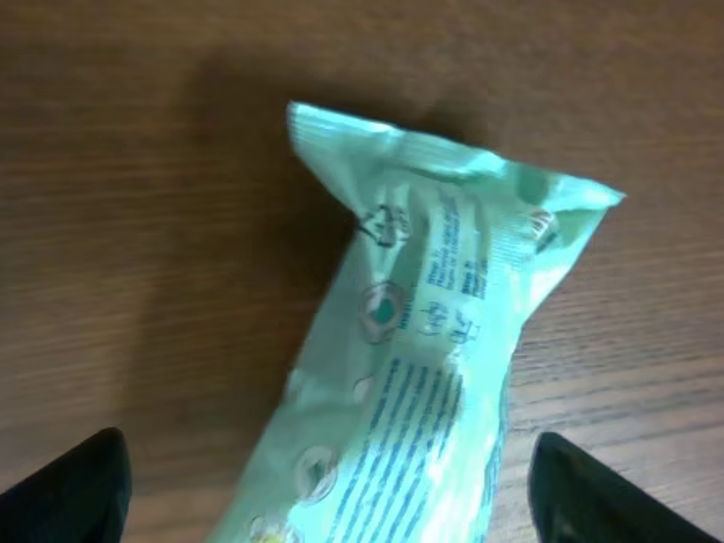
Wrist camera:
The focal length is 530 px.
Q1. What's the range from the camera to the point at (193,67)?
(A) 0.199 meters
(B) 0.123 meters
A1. (B) 0.123 meters

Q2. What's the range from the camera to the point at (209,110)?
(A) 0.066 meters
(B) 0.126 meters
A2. (B) 0.126 meters

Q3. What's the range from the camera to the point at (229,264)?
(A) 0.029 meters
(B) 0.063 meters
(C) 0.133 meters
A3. (C) 0.133 meters

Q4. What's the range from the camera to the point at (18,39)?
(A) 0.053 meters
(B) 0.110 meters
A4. (B) 0.110 meters

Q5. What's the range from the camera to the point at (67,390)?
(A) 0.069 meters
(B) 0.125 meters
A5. (B) 0.125 meters

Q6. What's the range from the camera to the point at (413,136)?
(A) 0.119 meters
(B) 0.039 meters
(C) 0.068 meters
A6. (A) 0.119 meters

